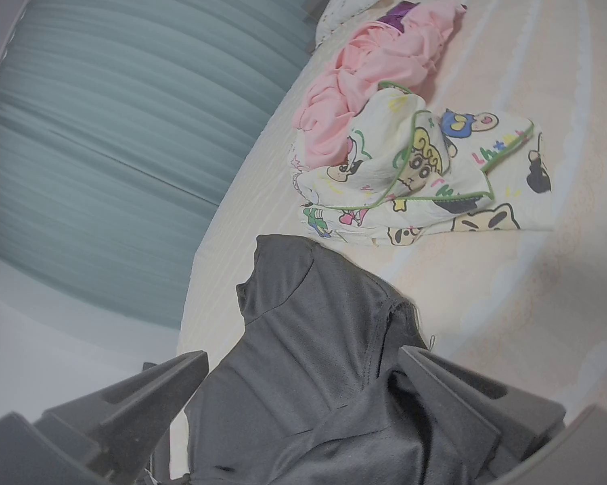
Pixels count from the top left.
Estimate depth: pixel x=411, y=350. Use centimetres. 8.1 centimetres.
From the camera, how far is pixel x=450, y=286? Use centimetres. 12.7 centimetres.
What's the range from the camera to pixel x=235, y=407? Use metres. 0.259 metres.
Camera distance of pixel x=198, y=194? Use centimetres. 147.6 centimetres.
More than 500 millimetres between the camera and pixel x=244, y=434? No.
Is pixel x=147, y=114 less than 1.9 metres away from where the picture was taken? Yes.
